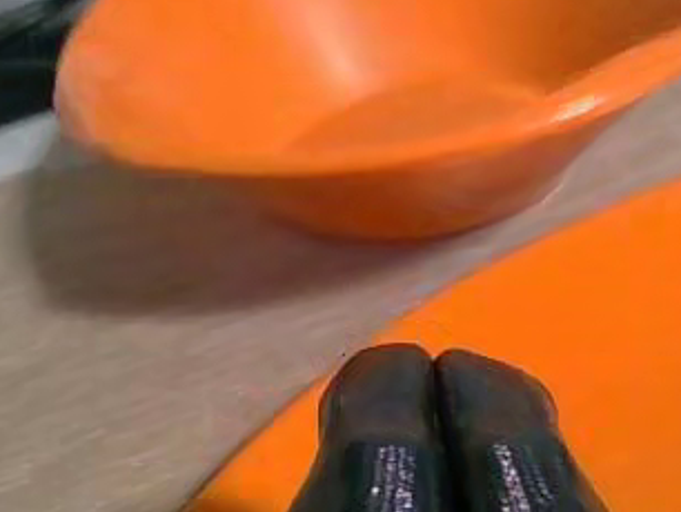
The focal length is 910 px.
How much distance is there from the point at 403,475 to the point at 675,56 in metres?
0.14

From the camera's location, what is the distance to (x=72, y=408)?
223 mm

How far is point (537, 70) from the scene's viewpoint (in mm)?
300

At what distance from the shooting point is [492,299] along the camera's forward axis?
0.668 ft

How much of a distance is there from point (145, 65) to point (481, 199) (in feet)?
0.39

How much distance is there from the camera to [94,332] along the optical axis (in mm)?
247

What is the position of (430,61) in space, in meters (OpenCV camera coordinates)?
(0.031, -0.067, 0.318)

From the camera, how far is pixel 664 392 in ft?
0.59

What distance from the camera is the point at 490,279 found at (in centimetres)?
20.9

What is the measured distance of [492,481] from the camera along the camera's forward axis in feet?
0.23

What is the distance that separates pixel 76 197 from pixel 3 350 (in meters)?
0.08

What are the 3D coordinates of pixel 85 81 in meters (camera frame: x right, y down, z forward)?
(-0.070, -0.048, 0.255)

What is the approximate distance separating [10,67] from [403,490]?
1.122 feet

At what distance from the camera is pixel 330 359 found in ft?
0.70

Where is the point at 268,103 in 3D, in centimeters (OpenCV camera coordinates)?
(-2.4, -5.0, 30.5)

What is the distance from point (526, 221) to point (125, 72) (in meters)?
0.12

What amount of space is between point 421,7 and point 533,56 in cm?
4.4

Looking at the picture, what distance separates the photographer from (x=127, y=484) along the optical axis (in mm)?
197
